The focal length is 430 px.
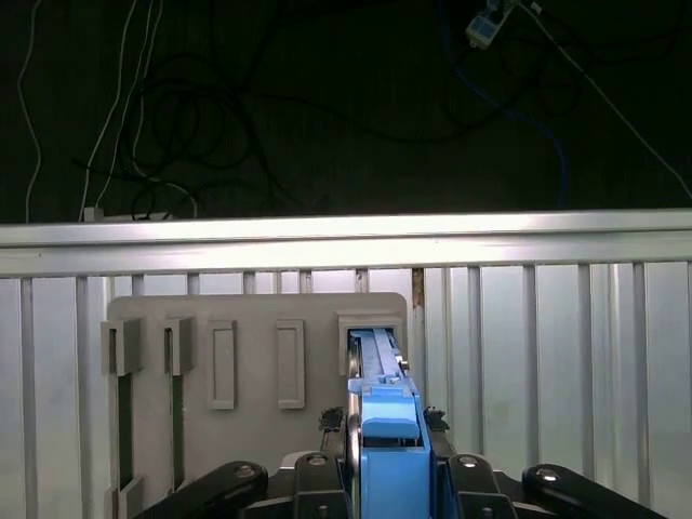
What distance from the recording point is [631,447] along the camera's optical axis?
30.3 cm

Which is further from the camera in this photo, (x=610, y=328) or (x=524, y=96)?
(x=524, y=96)

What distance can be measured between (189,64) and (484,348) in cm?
113.3

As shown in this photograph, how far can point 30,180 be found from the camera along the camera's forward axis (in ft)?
3.746

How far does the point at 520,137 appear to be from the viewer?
112.6 cm

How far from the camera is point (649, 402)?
0.303m

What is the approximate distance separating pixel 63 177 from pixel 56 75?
279mm

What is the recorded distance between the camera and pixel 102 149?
113.5 cm

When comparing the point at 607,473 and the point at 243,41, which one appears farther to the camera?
the point at 243,41

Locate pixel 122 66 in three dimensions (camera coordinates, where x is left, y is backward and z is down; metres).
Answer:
(0.597, -1.133, -0.530)

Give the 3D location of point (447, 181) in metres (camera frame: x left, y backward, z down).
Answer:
(-0.266, -1.124, -0.219)

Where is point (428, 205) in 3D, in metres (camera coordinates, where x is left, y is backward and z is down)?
(-0.217, -1.123, -0.154)

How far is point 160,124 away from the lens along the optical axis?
1.129 meters

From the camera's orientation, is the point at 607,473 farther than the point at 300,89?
No

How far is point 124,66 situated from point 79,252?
1061 mm

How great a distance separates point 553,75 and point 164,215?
1092 mm

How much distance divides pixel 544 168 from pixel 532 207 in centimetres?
10.8

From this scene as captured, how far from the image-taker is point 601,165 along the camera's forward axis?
1130 millimetres

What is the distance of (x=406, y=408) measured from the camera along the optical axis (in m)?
0.137

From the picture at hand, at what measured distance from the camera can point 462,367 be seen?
0.303 meters

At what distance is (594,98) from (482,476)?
4.260ft
